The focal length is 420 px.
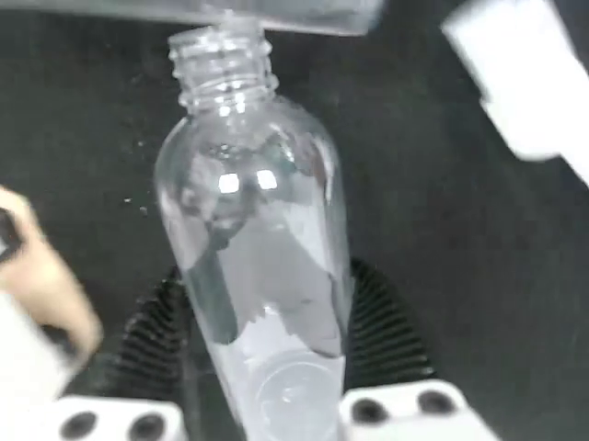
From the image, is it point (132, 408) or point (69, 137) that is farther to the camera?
point (69, 137)

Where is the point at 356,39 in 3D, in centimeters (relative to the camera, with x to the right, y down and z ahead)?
(1.8, -4.9, 11.5)

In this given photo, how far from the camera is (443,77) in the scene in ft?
0.396

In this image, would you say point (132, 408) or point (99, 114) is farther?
point (99, 114)

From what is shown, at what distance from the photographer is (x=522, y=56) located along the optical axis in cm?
11.7

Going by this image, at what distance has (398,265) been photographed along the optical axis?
0.149 metres

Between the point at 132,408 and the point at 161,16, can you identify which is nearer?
the point at 132,408

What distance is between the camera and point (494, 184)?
137mm

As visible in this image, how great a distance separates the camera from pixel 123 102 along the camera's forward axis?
0.397 feet

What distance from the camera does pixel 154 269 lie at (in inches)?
5.79

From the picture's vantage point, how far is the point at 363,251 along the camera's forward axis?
0.146 metres

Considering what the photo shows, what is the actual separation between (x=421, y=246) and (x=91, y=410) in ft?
0.363

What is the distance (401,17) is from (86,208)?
0.363 ft

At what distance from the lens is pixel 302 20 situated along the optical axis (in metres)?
0.110

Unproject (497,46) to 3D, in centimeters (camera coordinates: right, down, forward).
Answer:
(5.7, -4.7, 11.6)

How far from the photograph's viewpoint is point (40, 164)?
0.129 metres

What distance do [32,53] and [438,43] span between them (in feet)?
0.365

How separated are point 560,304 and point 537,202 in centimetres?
4.8

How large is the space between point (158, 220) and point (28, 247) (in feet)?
0.150

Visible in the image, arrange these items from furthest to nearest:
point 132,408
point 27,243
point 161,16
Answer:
1. point 27,243
2. point 161,16
3. point 132,408

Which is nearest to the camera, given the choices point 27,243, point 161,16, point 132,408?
point 132,408

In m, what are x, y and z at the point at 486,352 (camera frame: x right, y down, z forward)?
(0.079, 0.055, 0.170)
